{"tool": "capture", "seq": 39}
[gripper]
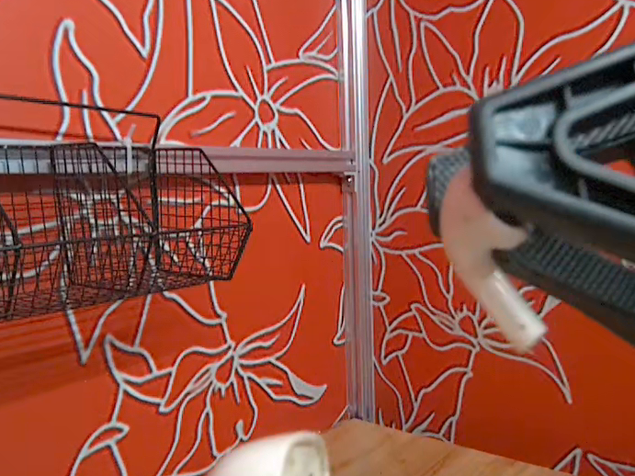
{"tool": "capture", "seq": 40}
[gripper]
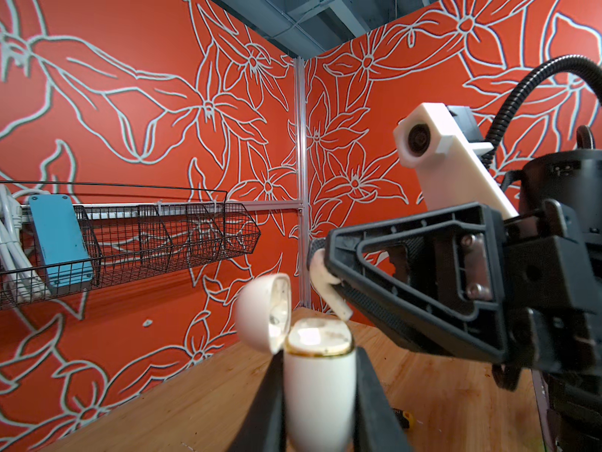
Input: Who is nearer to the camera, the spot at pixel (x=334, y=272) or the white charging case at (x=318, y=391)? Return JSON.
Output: {"result": "white charging case at (x=318, y=391)"}
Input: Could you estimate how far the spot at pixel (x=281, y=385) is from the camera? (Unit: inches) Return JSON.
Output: {"result_in": 3.1}
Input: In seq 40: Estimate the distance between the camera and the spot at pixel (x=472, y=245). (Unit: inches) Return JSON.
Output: {"result_in": 4.4}
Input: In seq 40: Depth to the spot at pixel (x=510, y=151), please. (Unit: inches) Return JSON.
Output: {"result_in": 24.6}
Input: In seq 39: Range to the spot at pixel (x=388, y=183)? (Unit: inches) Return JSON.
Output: {"result_in": 39.2}
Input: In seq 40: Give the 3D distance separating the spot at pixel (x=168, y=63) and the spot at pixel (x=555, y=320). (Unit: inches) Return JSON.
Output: {"result_in": 31.9}
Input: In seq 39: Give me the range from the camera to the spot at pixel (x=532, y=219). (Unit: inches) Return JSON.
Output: {"result_in": 3.7}
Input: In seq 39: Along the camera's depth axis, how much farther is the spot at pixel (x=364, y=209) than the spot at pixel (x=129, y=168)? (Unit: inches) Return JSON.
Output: {"result_in": 12.4}
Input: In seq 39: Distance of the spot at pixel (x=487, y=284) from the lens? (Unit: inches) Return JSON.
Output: {"result_in": 4.3}
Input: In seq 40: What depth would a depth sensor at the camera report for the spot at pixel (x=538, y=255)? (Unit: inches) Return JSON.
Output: {"result_in": 3.9}
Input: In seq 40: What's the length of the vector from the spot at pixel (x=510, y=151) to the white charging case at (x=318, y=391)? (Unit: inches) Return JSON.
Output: {"result_in": 32.0}
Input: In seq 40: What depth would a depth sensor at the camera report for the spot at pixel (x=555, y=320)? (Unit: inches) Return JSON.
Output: {"result_in": 3.7}
